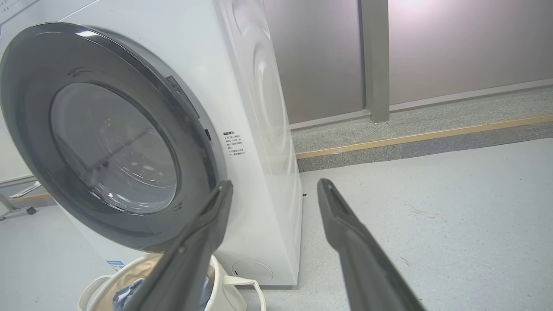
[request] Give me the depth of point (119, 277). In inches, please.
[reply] 20.0 in
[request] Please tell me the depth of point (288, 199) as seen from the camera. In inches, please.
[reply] 24.2 in
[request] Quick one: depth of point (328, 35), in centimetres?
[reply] 112.7 cm
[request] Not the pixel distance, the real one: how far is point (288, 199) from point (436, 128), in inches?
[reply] 33.2 in
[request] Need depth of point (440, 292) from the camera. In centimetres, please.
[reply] 49.1 cm
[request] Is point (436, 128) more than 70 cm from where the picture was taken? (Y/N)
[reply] Y
